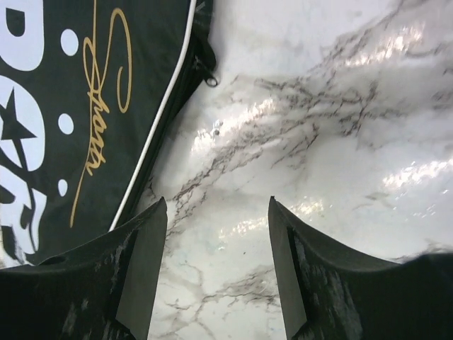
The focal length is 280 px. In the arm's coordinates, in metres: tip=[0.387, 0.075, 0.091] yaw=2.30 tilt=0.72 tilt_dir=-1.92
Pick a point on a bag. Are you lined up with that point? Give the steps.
Bag: pixel (98, 74)
Where the gripper would land if lowered vertically: (258, 173)
Offset right in the image ≈ -0.119 m
Offset up in the image ≈ 0.077 m
Image right, in the arm's axes = (cos(yaw), sin(yaw)) = (cos(2.30), sin(2.30)) = (-0.666, 0.746)
Image up, in the arm's axes = (-sin(yaw), cos(yaw)) = (-0.746, -0.666)
Move = offset right × image right + offset up × image up = -0.119 × (-0.666, 0.746) + 0.077 × (-0.746, -0.666) = (0.022, -0.140) m
New position = tip + move = (0.387, 0.075) + (0.022, -0.140) = (0.409, -0.065) m
Length of the move = √(0.022² + (-0.140)²) = 0.142 m
Lined up (within 0.02 m)? 0.142 ≥ 0.02, so no
